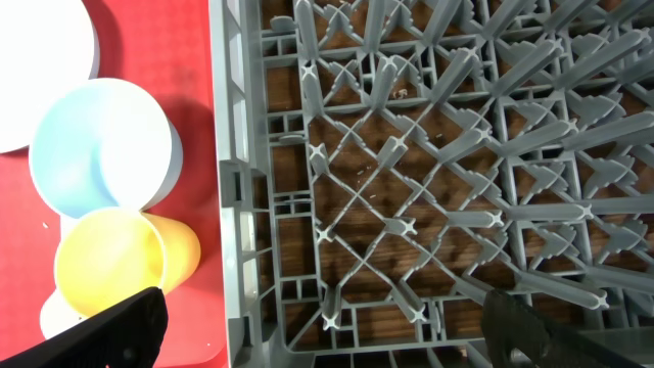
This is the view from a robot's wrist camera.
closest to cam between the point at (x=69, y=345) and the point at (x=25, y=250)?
Closer: the point at (x=69, y=345)
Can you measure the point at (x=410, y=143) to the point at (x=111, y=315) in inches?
Just about 10.2 inches.
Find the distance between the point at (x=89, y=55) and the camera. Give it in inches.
About 12.1 inches from the camera.
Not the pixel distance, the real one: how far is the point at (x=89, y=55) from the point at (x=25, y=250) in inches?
Around 7.5 inches, point to point.
